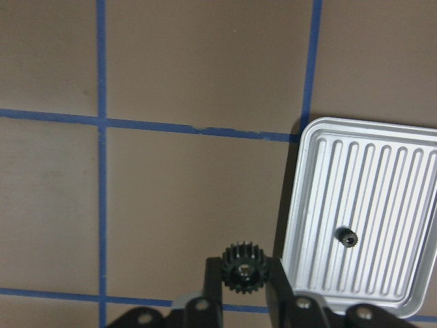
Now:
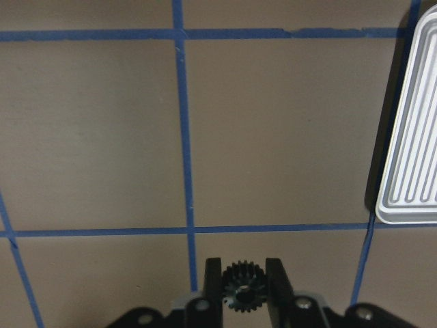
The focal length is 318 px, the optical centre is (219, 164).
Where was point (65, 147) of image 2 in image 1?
out of view
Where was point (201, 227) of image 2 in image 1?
[113, 297]
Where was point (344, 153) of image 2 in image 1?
[249, 237]
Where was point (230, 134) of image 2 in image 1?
[144, 210]
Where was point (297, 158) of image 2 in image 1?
[205, 238]
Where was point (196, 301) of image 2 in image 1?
on the gripper
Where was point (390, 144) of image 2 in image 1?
[289, 233]
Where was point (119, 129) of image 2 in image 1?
[42, 196]
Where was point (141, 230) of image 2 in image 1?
[54, 294]
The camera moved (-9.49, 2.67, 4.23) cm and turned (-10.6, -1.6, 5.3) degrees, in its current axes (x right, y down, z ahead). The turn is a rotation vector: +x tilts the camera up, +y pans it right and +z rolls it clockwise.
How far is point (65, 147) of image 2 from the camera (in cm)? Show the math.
Same point in image 1: out of view, so can't triangulate
Depth ≈ 37.2 cm
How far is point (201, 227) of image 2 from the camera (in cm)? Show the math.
Same point in image 1: (113, 297)
Lens distortion: small
With the camera's turn undone = (113, 297) rotated by (10.6, 1.6, -5.3) degrees = (138, 239)
Shift in x = 138 − 201 = -63 px
Pixels from centre = 138 − 219 = -81 px
Depth = (focal length × move right − pixels from centre × move ahead) / shift = (318 × (-9.49) − (-81) × 4.23) / (-63) = (-3017.82 − (-342.63)) / (-63) = -2675.19 / (-63) = 42.5 cm
